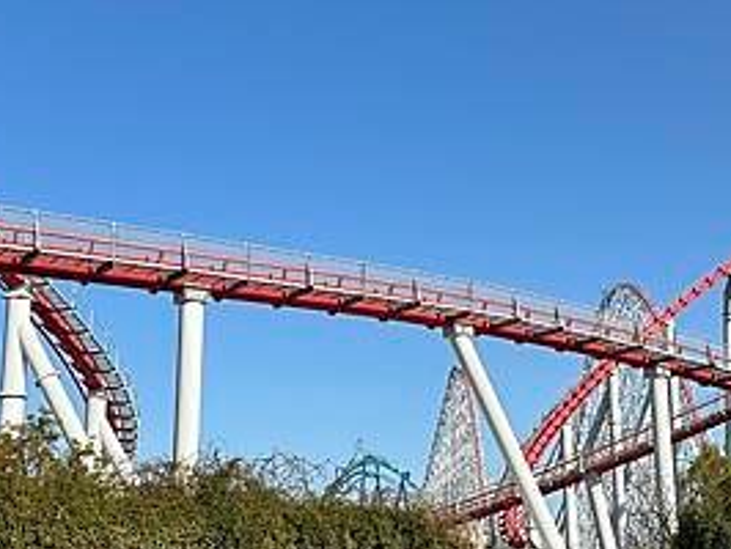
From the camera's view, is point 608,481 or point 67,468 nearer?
point 67,468

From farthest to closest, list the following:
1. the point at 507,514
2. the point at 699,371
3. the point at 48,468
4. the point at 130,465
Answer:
the point at 507,514 → the point at 699,371 → the point at 130,465 → the point at 48,468

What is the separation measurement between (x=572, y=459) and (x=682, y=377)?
271 inches

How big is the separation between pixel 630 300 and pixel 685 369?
40.3 feet

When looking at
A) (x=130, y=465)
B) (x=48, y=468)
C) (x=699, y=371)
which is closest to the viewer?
(x=48, y=468)

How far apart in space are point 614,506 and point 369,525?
20.1 metres

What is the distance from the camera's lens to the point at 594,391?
1569 inches

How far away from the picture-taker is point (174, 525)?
63.7 feet

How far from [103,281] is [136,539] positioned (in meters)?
7.32

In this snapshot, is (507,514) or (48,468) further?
(507,514)

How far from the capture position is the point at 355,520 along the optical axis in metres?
21.3

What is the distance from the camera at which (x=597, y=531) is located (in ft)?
129

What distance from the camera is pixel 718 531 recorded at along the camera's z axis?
65.0ft

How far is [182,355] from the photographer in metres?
25.1

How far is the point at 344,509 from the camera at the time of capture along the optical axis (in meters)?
21.4

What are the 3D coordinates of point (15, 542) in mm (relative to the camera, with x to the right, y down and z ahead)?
(-4913, 3776, 17813)

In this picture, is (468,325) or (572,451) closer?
(468,325)

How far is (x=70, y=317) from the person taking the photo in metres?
32.6

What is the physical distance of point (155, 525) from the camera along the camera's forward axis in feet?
63.1

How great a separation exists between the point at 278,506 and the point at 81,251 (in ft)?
22.8

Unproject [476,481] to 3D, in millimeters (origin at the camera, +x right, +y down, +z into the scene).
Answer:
(3750, 6986, 41774)

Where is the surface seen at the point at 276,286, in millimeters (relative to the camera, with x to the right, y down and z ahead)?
(-1831, 267, 26001)

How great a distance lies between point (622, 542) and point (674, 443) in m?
9.35
